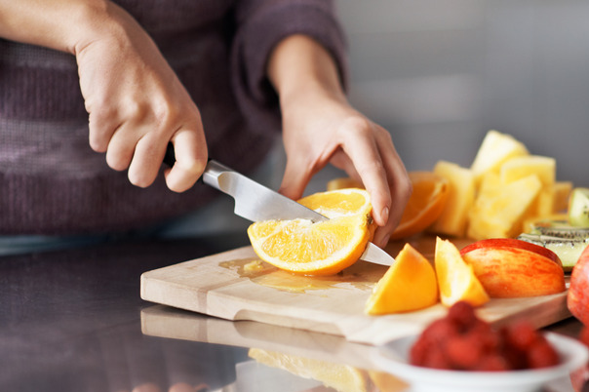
(1) How much farther off is the knife at (x=265, y=201) than the white plate at (x=478, y=379)? Answer in m.
Solution: 0.28 m.
(2) How much farther off is the orange slice at (x=318, y=236) than the surface at (x=481, y=337)? Answer in m.
Solution: 0.24 m.
(3) From the camera, how far is the surface at (x=22, y=91)? Answer in m.
Solution: 0.87 m.
(4) How far into the scene is the surface at (x=310, y=232), counting from the camera? Answer in m.
Solution: 0.78 m.
